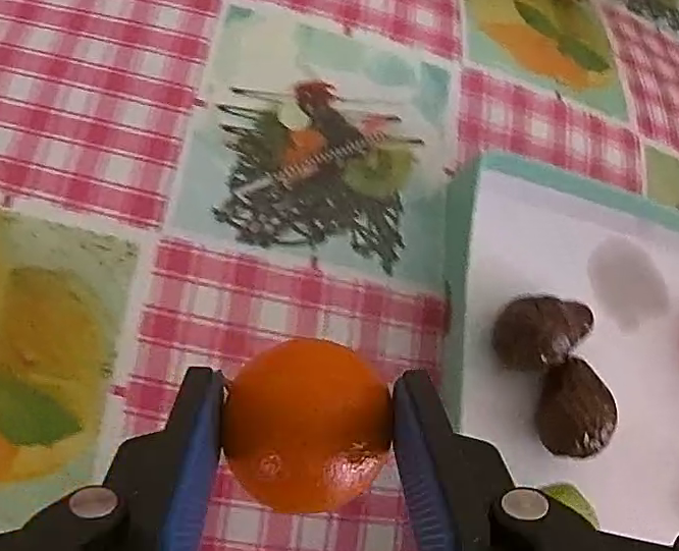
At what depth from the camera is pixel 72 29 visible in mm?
239

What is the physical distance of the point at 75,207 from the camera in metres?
0.22

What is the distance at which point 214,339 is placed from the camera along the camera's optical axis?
0.735ft

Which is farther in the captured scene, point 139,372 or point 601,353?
point 601,353

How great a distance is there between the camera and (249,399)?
109mm

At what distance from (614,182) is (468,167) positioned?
0.11 m

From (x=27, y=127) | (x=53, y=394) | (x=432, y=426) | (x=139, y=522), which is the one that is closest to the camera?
(x=139, y=522)

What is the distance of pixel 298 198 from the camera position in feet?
0.83

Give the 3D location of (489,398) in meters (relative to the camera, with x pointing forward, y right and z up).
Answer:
(0.251, 0.062, -0.051)

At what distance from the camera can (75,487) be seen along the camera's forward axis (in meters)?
0.19

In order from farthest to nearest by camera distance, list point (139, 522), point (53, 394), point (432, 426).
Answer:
1. point (53, 394)
2. point (432, 426)
3. point (139, 522)

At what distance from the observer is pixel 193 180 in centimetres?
23.9

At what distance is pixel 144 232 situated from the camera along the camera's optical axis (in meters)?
0.23

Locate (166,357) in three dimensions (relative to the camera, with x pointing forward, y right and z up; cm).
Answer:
(21.6, -6.1, -3.0)

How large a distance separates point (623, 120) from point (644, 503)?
0.693ft

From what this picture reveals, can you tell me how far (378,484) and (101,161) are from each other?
163mm

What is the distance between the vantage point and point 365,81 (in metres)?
0.28

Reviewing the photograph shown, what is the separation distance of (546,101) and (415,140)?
8.8 cm

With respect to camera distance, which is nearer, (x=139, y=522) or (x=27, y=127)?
(x=139, y=522)

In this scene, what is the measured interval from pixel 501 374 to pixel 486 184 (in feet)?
0.28

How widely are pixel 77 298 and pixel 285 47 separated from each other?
0.478 ft

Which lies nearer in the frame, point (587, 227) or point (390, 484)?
point (390, 484)

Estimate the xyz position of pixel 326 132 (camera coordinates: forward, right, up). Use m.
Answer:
(0.267, -0.005, 0.062)
